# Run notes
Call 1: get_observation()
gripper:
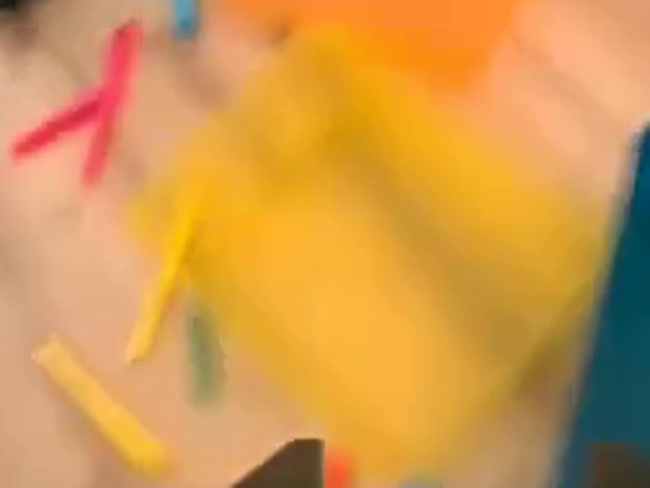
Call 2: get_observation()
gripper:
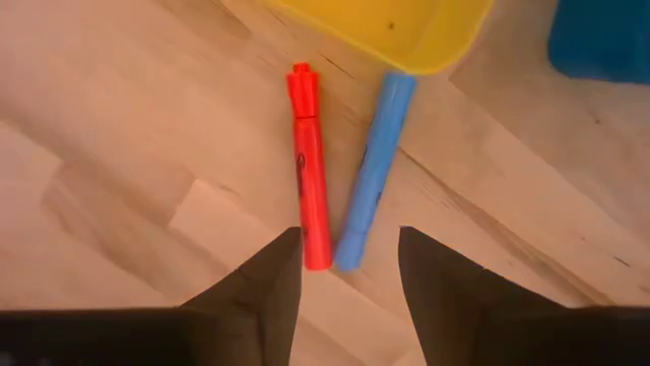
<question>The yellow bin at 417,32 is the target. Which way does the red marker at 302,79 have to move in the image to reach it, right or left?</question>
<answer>right</answer>
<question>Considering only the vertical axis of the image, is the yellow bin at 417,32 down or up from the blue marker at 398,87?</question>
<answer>up</answer>
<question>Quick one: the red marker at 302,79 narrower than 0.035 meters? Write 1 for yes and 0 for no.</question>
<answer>1</answer>
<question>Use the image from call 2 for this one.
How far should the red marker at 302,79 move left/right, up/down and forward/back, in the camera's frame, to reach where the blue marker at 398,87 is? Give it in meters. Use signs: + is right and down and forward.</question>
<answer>+0.051, +0.005, -0.002</answer>
